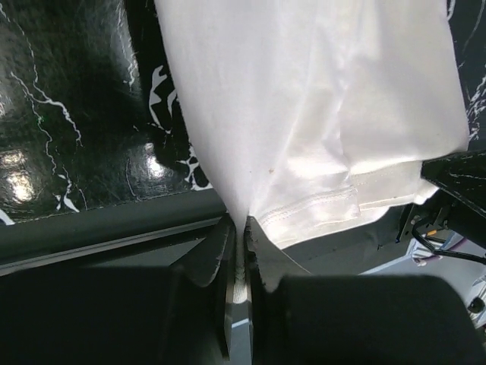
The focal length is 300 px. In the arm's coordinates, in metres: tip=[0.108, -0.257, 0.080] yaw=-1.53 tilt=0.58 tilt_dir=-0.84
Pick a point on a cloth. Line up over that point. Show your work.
Cloth: at (317, 103)
Going straight down, the gripper lands at: (195, 167)
Gap right in the picture ≈ 0.074 m
Gap up in the picture ≈ 0.044 m
Picture right, in the arm's axes = (cos(yaw), sin(yaw)) = (cos(-1.53), sin(-1.53)) = (0.041, -0.999)
Picture up, in the arm's axes = (-sin(yaw), cos(yaw)) = (0.999, 0.041)
Move = gap right · picture right + gap up · picture up = 0.074 · (0.041, -0.999) + 0.044 · (0.999, 0.041) = (0.047, -0.072) m
New position = tip + move = (0.108, -0.257) + (0.047, -0.072) = (0.155, -0.329) m
Distance to move = √(0.047² + (-0.072)²) = 0.086 m
Lined up to begin with (within 0.02 m)? 0.086 ≥ 0.02, so no
